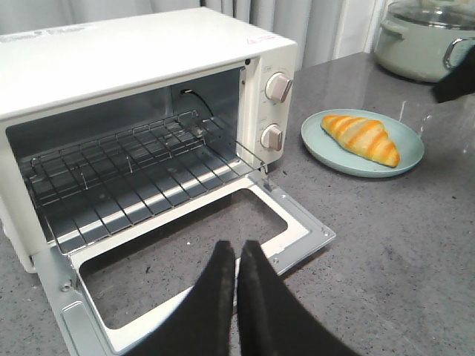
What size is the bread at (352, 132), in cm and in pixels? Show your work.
Physical size ≈ 13.4 cm
Edge pixels: (322, 122), (396, 148)
Apparent size = sqrt((396 - 322)^2 + (148 - 122)^2) = 78 px
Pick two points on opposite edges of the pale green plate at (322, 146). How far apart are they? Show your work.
Physical size ≈ 19.6 cm
Edge pixels: (301, 133), (423, 153)
Apparent size = sqrt((423 - 301)^2 + (153 - 133)^2) = 124 px
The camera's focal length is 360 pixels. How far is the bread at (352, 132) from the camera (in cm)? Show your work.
Distance = focal length * physical size / apparent size = 360 * 13.4 / 78 = 61.8 cm
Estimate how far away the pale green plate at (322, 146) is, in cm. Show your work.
Distance = focal length * physical size / apparent size = 360 * 19.6 / 124 = 56.9 cm
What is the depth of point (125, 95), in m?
0.341
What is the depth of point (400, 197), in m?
0.534
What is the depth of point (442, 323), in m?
0.375
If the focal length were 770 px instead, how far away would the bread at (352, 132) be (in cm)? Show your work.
Distance = focal length * physical size / apparent size = 770 * 13.4 / 78 = 132.3 cm
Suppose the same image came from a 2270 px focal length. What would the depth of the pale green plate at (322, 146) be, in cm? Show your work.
Distance = focal length * physical size / apparent size = 2270 * 19.6 / 124 = 358.8 cm
